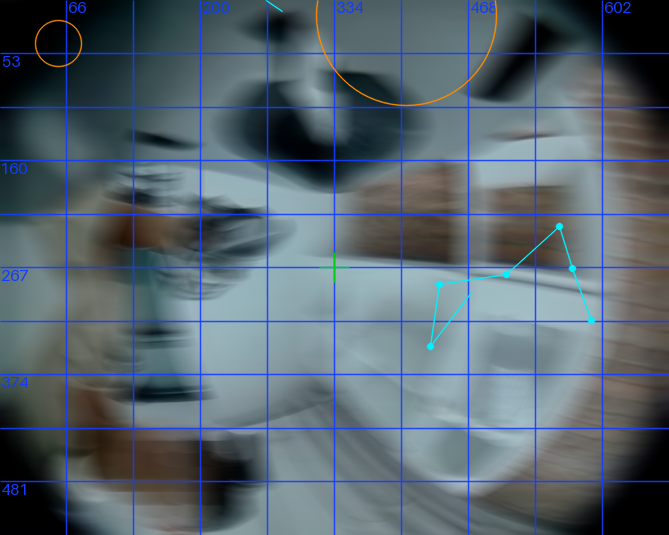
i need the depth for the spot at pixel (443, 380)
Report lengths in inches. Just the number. 11
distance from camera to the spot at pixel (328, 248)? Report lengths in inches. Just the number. 36
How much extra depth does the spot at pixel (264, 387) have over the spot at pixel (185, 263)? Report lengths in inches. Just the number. 37
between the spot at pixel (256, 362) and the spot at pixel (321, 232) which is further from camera spot at pixel (256, 362)
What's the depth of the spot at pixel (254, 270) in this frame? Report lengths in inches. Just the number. 39
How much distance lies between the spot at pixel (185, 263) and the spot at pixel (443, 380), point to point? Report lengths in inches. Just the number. 21
